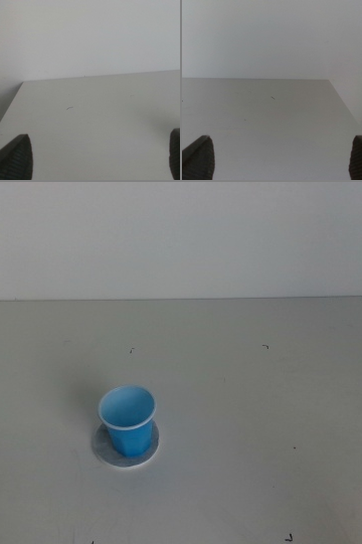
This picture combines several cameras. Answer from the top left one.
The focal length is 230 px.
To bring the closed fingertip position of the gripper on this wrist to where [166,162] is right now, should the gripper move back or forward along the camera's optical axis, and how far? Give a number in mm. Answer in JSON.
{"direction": "forward", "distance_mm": 242}

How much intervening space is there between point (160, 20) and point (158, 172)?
0.388 metres

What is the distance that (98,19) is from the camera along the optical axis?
1.897 feet

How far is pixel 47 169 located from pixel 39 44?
1.169ft

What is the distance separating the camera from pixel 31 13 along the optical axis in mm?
574

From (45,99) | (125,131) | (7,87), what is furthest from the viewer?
(7,87)

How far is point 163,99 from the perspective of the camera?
1.716ft

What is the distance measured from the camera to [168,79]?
23.90 inches

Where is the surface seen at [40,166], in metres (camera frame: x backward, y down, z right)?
(-0.379, 0.128, -0.083)

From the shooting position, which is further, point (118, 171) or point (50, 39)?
point (50, 39)

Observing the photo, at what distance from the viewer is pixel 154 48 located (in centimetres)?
61.2

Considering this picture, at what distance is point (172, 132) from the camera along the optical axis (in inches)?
4.49

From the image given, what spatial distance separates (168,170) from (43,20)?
45.1 cm

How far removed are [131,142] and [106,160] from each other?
0.060 metres

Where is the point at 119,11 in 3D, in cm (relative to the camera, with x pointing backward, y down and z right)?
(-56.6, -19.7, 7.4)

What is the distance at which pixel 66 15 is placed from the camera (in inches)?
22.61

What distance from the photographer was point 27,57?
2.081ft

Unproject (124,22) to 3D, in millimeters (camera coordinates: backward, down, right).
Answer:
(-580, -174, 88)

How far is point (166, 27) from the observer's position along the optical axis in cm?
58.3

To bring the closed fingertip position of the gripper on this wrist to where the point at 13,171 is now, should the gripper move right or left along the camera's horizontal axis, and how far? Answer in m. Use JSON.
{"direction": "left", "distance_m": 0.038}

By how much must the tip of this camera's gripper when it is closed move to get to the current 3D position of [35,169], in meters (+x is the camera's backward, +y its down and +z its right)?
(-0.257, 0.099, -0.096)

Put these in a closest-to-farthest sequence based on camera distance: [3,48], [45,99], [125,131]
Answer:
1. [125,131]
2. [45,99]
3. [3,48]

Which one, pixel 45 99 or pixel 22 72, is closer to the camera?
pixel 45 99

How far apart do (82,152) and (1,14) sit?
40.6cm

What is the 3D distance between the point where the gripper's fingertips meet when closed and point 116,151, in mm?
286

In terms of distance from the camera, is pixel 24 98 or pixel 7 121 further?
pixel 24 98

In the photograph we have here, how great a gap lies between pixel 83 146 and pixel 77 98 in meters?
0.171
